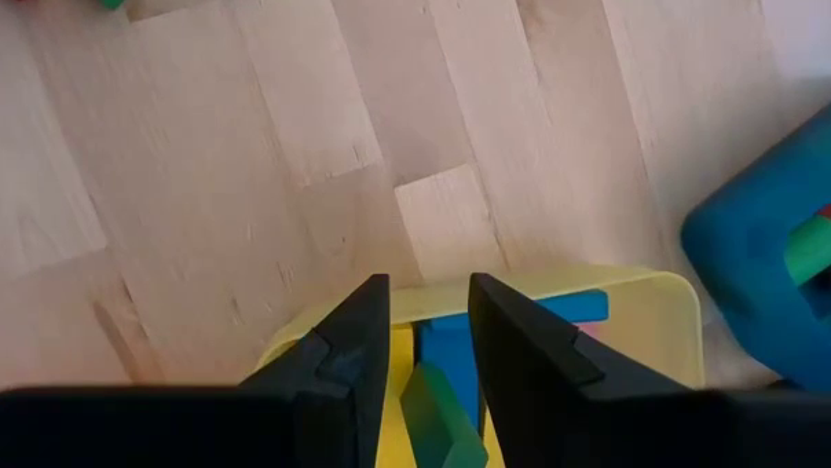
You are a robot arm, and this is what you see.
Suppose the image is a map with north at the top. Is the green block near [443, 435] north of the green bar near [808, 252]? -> No.
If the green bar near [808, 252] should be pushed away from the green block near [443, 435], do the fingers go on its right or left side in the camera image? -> Left.
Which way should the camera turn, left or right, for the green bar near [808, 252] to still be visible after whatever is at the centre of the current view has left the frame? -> Right.
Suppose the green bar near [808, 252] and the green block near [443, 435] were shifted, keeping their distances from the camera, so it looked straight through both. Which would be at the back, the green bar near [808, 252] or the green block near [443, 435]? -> The green bar.
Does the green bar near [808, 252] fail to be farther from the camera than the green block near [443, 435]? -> No.
